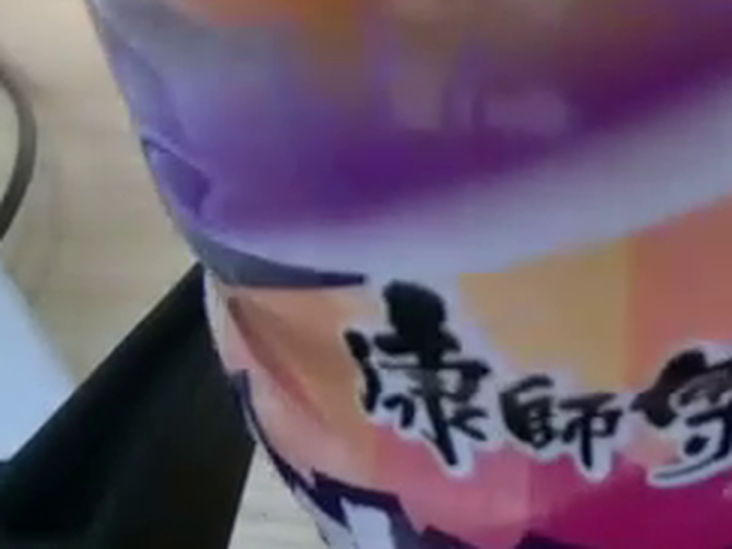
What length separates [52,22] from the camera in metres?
0.45

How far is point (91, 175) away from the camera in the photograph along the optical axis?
35.5 cm

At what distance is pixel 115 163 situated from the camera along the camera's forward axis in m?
0.36

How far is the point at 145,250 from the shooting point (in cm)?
31.5

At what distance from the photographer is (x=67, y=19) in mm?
450

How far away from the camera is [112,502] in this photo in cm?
8.6

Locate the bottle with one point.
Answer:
(634,199)

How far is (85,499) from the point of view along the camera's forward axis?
0.09m
